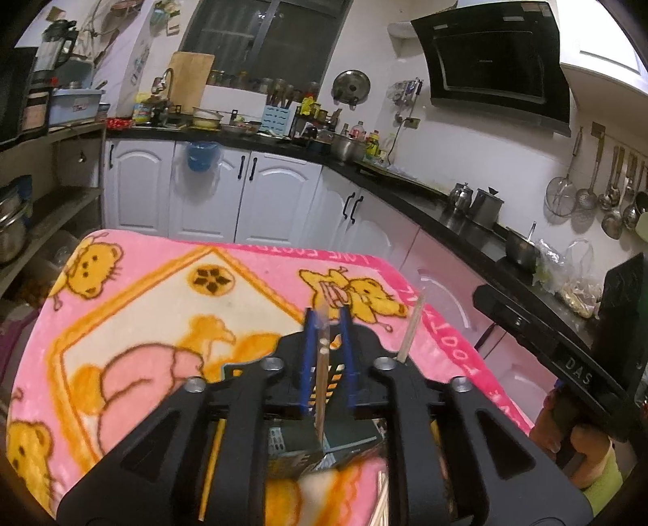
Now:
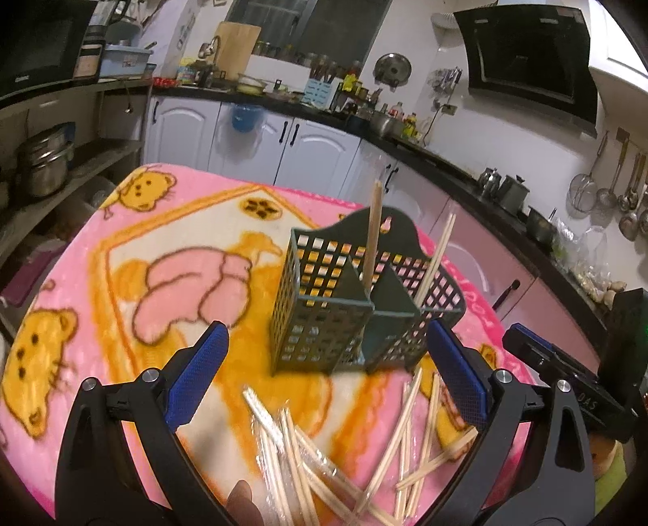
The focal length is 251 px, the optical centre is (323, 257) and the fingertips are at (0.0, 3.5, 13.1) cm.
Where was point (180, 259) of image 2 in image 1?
[130, 361]
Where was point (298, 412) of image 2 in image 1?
[271, 517]
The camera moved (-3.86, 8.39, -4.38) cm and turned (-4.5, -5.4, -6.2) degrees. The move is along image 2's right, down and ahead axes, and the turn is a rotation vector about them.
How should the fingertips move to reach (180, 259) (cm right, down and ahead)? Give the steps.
In image 1: (130, 361)
Lens distortion: too large to triangulate
Depth: about 29.8 cm
Right of the camera: about -19.2 cm
Down from the camera: about 0.2 cm
Offset = (right, down, depth) - fingertips = (-19.2, 0.2, 29.8) - (0.0, 3.5, 13.1) = (-19.2, -3.3, 16.7) cm
Between the fingers? no
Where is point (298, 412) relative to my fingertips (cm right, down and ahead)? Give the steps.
In image 1: (271, 517)
Lens distortion: too large to triangulate
Depth: about 19.8 cm
Right of the camera: about -2.3 cm
Down from the camera: about 14.2 cm
Offset = (right, down, depth) - fingertips = (-2.3, 14.2, 19.8) - (0.0, 3.5, 13.1) = (-2.3, 10.7, 6.7) cm
Between the fingers? no
